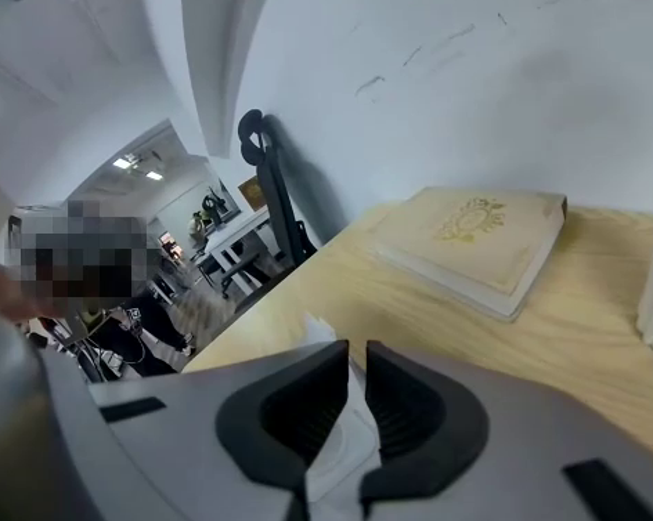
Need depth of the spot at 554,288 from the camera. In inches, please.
4.9 inches.
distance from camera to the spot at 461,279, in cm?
16.5 centimetres.
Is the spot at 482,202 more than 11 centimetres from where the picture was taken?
Yes.
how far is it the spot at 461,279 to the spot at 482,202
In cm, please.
11.9 centimetres.
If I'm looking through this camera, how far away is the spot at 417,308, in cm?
21.3 centimetres.
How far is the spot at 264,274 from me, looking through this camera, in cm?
122.5 centimetres.
